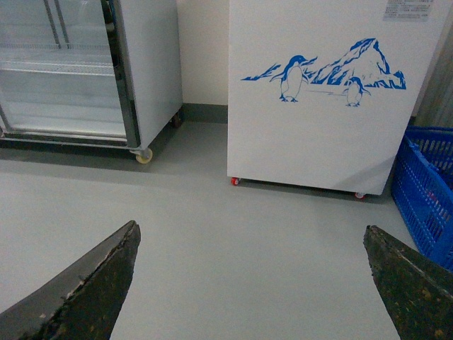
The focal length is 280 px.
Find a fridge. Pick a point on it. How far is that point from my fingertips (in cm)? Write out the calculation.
Where the fingertips would meet: pixel (251, 233), depth ≈ 10.2 cm
Fridge: pixel (328, 74), depth ≈ 70.8 cm
Ahead = object depth − fingertip depth = 70.8 − 10.2 = 60.6 cm
Right of the fingertips ≈ 24.8 cm
Down from the fingertips ≈ -27.2 cm
Total distance = √(ahead² + right² + down²) = √(60.6² + 24.8² + (-27.2)²) = 70.9 cm
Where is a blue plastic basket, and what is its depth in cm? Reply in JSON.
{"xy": [422, 185], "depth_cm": 73.2}
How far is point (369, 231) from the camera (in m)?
0.098
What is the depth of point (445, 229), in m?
0.632
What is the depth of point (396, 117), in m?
0.733
